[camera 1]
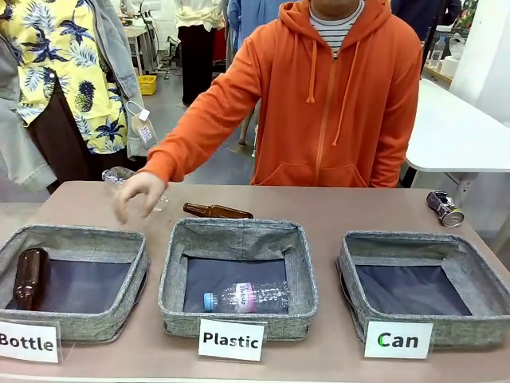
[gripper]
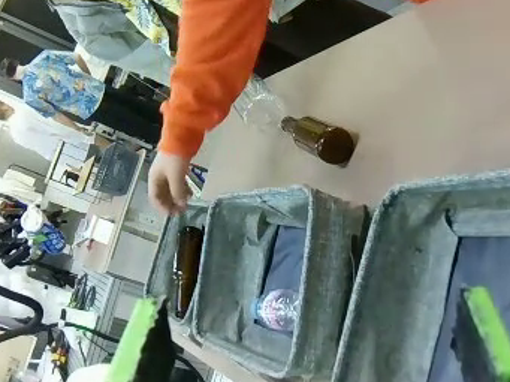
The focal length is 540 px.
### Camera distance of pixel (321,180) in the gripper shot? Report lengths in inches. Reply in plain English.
It's 31.5 inches away.

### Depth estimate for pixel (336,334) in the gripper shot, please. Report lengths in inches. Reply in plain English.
About 23.0 inches from the camera.

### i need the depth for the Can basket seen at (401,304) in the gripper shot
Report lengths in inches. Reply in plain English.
Around 20.5 inches.

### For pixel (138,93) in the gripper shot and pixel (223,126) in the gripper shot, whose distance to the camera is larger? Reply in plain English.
Pixel (138,93) in the gripper shot is deeper.

